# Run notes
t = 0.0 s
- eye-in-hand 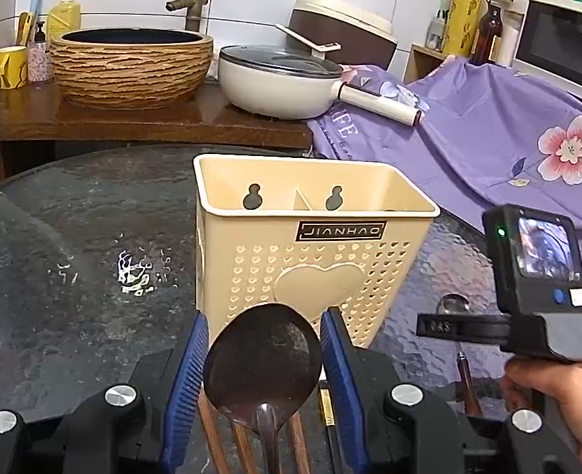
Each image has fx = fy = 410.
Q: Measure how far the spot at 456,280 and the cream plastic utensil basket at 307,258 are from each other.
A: 0.309m
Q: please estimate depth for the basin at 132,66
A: 0.688m
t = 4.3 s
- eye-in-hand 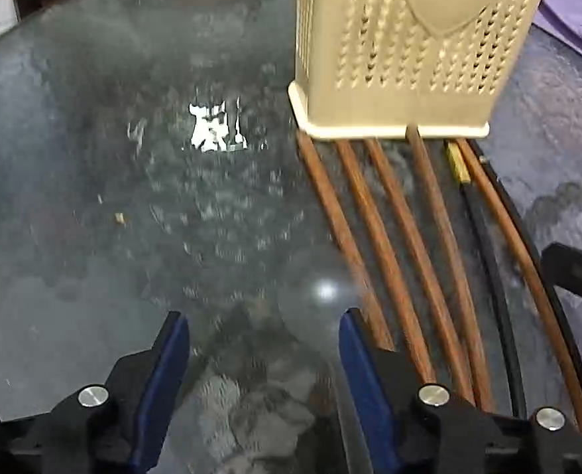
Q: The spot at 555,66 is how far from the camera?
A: 0.369m
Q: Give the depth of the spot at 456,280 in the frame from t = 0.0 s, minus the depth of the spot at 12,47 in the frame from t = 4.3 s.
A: 0.154m
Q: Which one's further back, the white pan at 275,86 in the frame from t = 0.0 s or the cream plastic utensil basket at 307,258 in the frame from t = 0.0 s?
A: The white pan
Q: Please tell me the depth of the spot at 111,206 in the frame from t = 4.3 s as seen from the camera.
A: 0.191m
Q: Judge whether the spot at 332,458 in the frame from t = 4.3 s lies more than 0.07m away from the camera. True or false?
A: True
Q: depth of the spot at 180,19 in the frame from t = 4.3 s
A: 0.344m
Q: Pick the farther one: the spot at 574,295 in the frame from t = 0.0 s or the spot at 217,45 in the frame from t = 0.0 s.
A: The spot at 217,45 in the frame from t = 0.0 s
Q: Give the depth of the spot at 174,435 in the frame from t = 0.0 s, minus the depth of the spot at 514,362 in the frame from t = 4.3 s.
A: -0.077m
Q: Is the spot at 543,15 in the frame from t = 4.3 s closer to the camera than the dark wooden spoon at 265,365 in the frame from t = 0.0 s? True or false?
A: False
